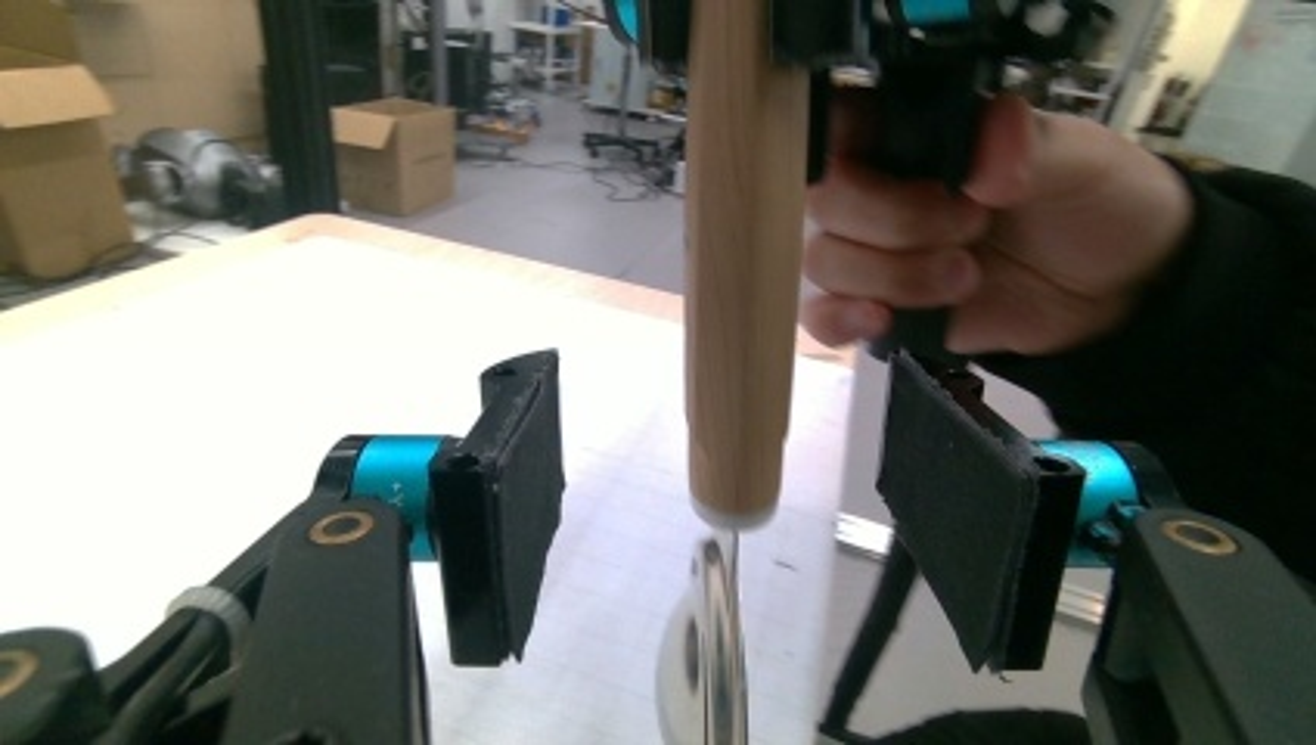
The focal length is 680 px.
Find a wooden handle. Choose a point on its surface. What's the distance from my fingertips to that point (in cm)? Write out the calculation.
Where the fingertips would meet: pixel (715, 416), depth ≈ 11.4 cm
Wooden handle: pixel (734, 225), depth ≈ 11.9 cm
Ahead = object depth - fingertip depth = 11.9 - 11.4 = 0.5 cm
Right of the fingertips ≈ 0.4 cm
Down from the fingertips ≈ -3.3 cm
Total distance = √(ahead² + right² + down²) = √(0.5² + 0.4² + (-3.3)²) = 3.4 cm
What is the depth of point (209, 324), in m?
0.466
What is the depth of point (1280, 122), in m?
3.411
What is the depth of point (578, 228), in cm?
269.1
